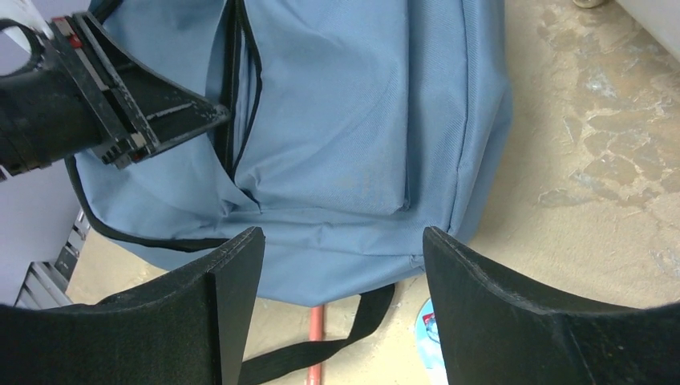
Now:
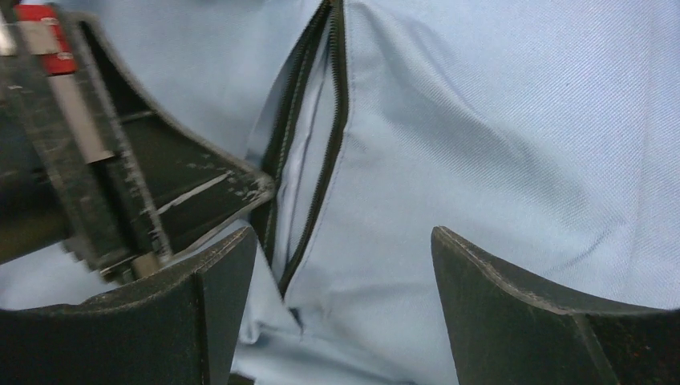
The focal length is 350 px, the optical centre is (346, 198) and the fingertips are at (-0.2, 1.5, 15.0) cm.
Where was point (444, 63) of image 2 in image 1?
[294, 8]
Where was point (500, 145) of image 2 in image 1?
[330, 45]
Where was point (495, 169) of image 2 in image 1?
[332, 61]
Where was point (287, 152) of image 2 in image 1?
[236, 94]
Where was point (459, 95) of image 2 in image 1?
[303, 22]
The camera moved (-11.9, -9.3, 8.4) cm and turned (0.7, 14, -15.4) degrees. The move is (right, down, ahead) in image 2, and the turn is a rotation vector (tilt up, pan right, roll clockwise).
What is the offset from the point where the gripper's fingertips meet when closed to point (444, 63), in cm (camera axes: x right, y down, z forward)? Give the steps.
Same point in image 1: (294, 8)
Lens distortion: small
Corrected for the turn = (294, 8) rotated by (-0.7, -14, 15.4) degrees = (259, -15)
Shift in x = 259 - 444 = -185 px
Pixels from centre = 259 - 346 = -87 px
Depth = (focal length * move right - pixels from centre * move ahead) / shift = (350 * (-11.9) - (-87) * 8.4) / (-185) = (-4165 - (-730.8)) / (-185) = -3434.2 / (-185) = 18.6 cm
Right of the camera = (x - centre x) * depth / focal length = (444 - 346) * 18.6 / 350 = 5.2 cm
Down from the camera = (y - centre y) * depth / focal length = (63 - 198) * 18.6 / 350 = -7.2 cm
From the fingertips = (right, down, depth) - fingertips = (5.2, -7.2, 18.6) - (-0.2, 1.5, 15.0) = (5.4, -8.7, 3.6) cm
Between the fingers? no
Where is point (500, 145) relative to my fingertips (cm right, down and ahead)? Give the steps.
Same point in image 1: (330, 45)
Lens distortion: small
Corrected for the turn = (330, 45) rotated by (-0.7, -14, 15.4) degrees = (286, 36)
Shift in x = 286 - 500 = -214 px
Pixels from centre = 286 - 346 = -60 px
Depth = (focal length * move right - pixels from centre * move ahead) / shift = (350 * (-11.9) - (-60) * 8.4) / (-214) = (-4165 - (-504)) / (-214) = -3661 / (-214) = 17.1 cm
Right of the camera = (x - centre x) * depth / focal length = (500 - 346) * 17.1 / 350 = 7.5 cm
Down from the camera = (y - centre y) * depth / focal length = (145 - 198) * 17.1 / 350 = -2.6 cm
From the fingertips = (right, down, depth) - fingertips = (7.5, -2.6, 17.1) - (-0.2, 1.5, 15.0) = (7.7, -4.1, 2.1) cm
Between the fingers? no
